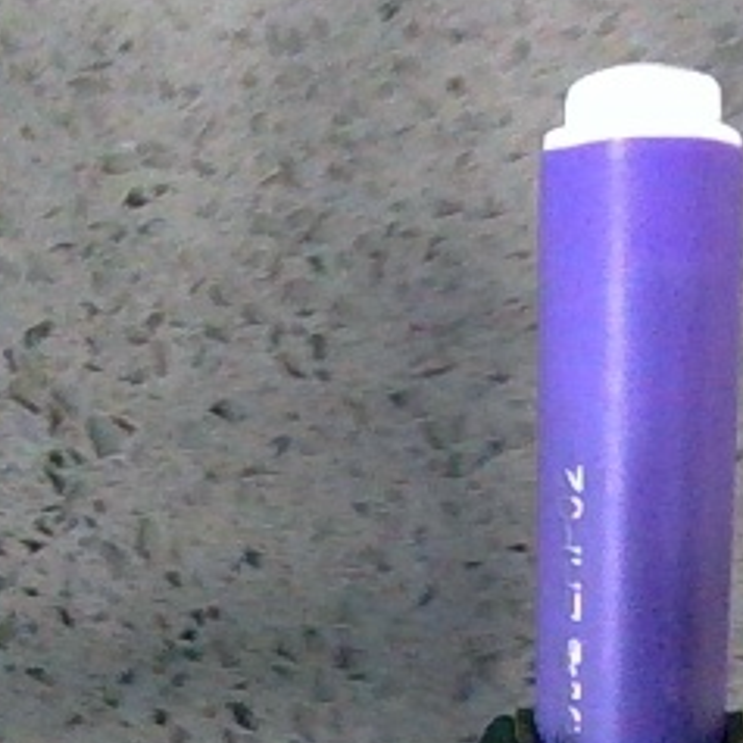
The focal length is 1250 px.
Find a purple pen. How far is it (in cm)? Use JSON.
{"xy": [644, 160], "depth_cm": 8.6}
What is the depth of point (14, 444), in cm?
11.3
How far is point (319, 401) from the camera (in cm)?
12.0
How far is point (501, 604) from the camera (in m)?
0.124
